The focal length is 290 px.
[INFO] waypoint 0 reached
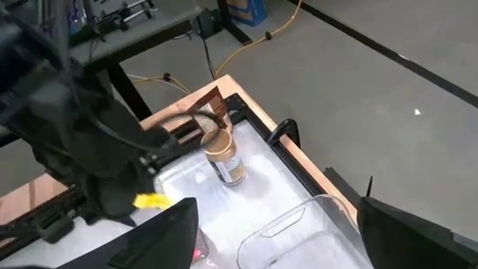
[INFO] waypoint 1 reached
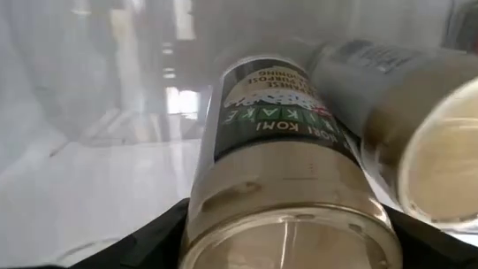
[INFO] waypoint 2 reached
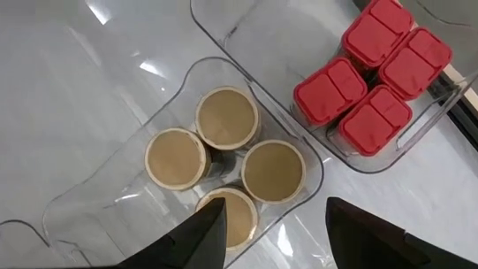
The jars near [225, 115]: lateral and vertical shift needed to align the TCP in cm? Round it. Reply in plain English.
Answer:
3 cm to the left and 0 cm up should do it.
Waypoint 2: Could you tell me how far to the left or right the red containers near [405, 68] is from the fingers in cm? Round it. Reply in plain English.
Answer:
Maybe 14 cm to the right.
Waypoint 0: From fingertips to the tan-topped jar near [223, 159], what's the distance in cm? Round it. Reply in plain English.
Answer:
That's about 41 cm.
